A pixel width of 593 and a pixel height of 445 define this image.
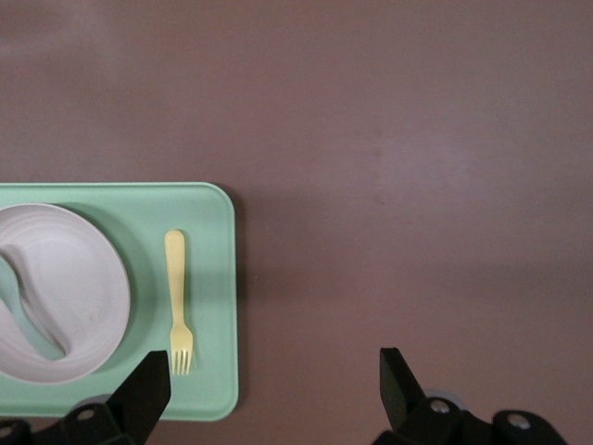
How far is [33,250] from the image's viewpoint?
1.268 ft

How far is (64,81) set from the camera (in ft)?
1.227

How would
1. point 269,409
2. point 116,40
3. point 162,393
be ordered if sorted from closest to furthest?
point 162,393 < point 116,40 < point 269,409

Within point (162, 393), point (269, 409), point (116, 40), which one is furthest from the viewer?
point (269, 409)

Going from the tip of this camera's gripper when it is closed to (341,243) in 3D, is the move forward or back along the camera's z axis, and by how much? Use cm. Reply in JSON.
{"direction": "forward", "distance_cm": 21.6}

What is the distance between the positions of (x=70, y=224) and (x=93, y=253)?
3.8cm

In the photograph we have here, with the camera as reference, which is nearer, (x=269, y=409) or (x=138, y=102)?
(x=138, y=102)

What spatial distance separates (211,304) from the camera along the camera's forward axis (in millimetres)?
389

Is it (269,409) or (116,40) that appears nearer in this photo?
(116,40)

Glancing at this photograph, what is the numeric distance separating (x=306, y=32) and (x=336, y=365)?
352 mm

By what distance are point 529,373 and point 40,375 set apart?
21.11 inches

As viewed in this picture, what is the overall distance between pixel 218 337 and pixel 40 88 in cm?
32.7

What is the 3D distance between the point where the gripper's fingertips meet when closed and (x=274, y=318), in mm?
232

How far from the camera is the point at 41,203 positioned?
1.182 ft

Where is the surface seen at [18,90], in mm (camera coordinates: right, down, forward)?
(-298, -142, 377)

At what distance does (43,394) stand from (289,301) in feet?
1.008

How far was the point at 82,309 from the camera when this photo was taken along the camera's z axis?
1.293 feet

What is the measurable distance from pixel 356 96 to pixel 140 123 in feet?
0.743

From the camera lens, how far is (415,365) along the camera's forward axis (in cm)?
39.0

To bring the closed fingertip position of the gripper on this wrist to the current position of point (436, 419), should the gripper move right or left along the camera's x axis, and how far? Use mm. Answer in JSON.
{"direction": "right", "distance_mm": 49}

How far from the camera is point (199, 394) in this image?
1.314 ft

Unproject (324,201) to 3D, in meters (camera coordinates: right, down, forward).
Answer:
(0.027, -0.023, 0.376)

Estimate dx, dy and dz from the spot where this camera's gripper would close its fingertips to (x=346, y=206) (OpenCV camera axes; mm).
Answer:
(61, -78, 212)

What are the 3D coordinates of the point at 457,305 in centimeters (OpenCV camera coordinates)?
(16.9, 8.7, 38.2)

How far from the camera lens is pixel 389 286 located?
1.255 ft

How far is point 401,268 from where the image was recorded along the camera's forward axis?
0.380 meters
